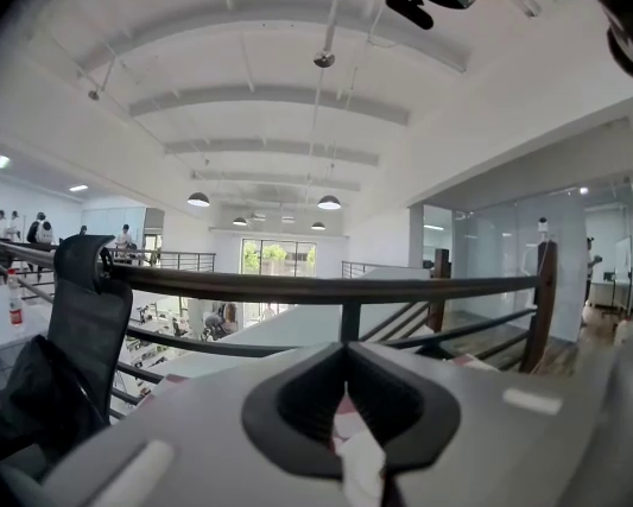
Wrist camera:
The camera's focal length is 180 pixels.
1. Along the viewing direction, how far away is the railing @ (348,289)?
0.52 m.
